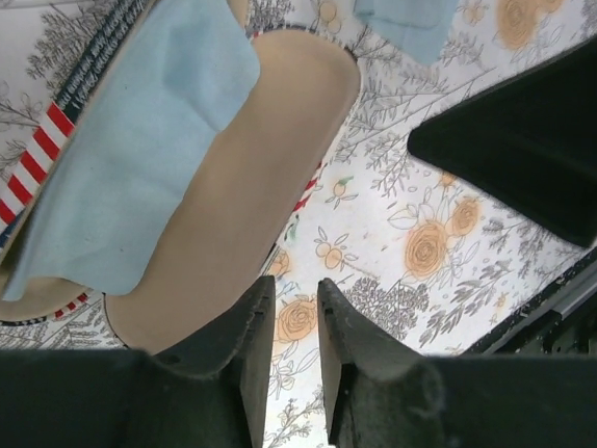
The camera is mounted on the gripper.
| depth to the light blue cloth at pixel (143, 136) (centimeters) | 17 |
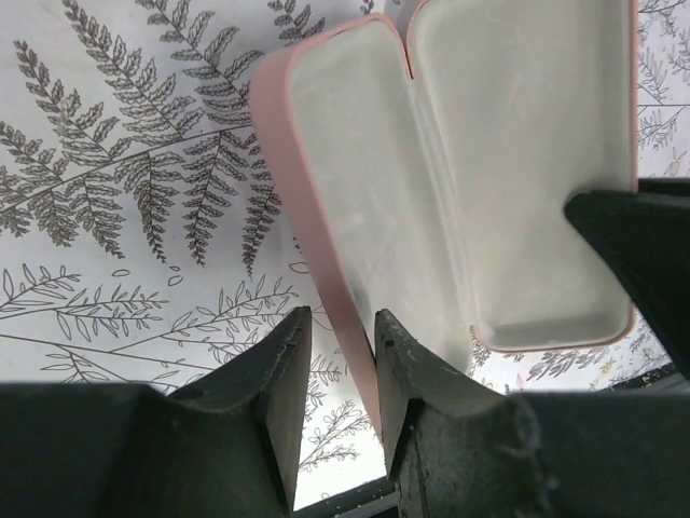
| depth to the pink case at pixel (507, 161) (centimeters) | 17 |
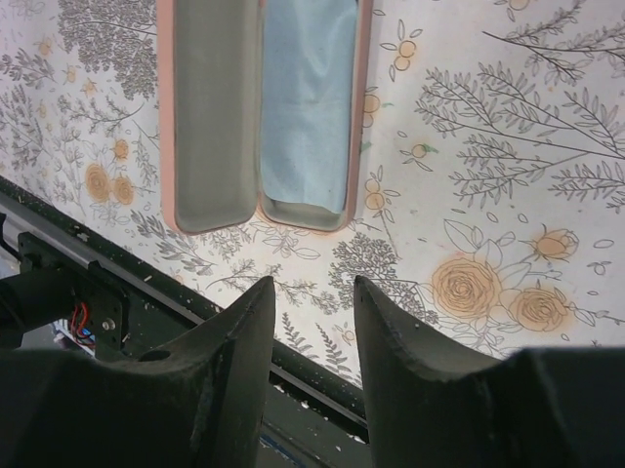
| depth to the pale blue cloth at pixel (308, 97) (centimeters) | 25 |
